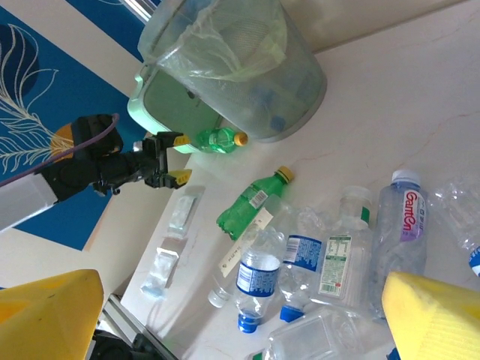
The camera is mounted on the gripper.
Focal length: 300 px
From the camera's view, which of the two is not the rightmost: the blue cap near (289,314) or the white cap near (406,175)?
Answer:
the blue cap
If only the blue cap near (289,314) can be moved, which way, right or left, should it go in the camera image to line up with the gripper?
Answer:
left
In the camera view, does sliding the white cap near (406,175) toward the green bottle near (234,220) mean moving it right or left?
Answer:
left
